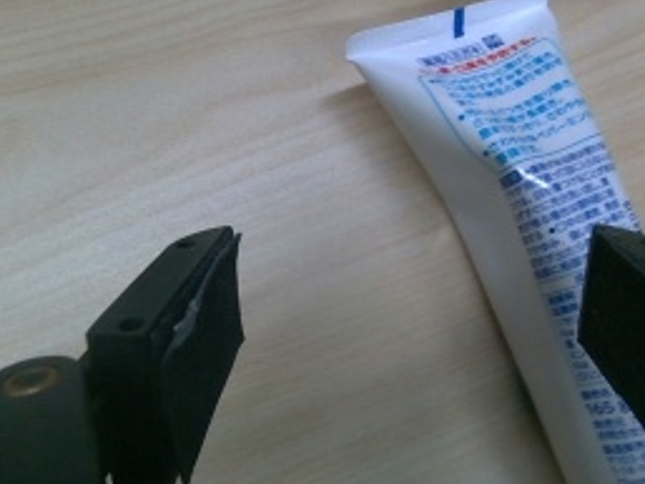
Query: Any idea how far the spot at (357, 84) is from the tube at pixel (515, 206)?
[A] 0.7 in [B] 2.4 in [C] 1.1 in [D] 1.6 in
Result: B
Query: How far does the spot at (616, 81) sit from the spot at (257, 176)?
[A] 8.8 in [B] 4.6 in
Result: B
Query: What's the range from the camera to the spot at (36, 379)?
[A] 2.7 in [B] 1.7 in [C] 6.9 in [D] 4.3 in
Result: A
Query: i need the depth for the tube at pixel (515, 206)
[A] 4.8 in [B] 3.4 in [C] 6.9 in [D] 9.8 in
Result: A
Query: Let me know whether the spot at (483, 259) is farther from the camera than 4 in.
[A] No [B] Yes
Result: B
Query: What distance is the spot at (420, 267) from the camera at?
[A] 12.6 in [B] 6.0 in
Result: B
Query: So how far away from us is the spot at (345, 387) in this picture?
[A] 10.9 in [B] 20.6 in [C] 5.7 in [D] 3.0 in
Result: C
